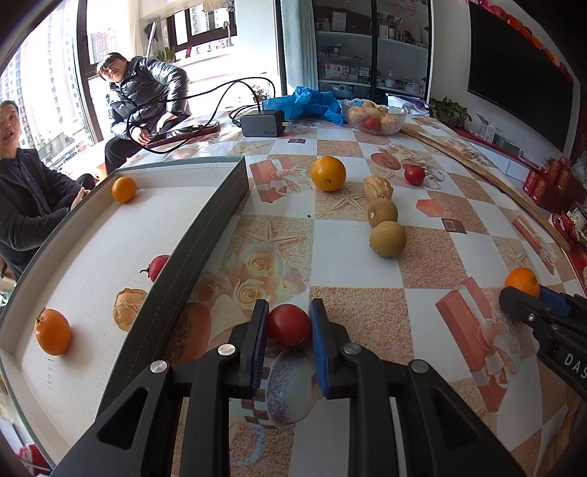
What's the camera depth reading for pixel (319,410)? A rough figure will do.
9 cm from the camera.
What is the distance between the camera and pixel (123,261)? A rough figure will do.
About 16 cm.
What is the depth value of pixel (305,408)? A rough figure will do.
It's roughly 9 cm from the lens.
Using depth, how far is pixel (188,126) from pixel (305,408)? A rough figure will do.
Straight line: 58 cm.
farther from camera: pixel (348,170) or pixel (188,126)?
Pixel (188,126) is farther.
I want to know how far pixel (348,170) is from pixel (288,190). A rough figure will do.
That's roughly 8 cm.
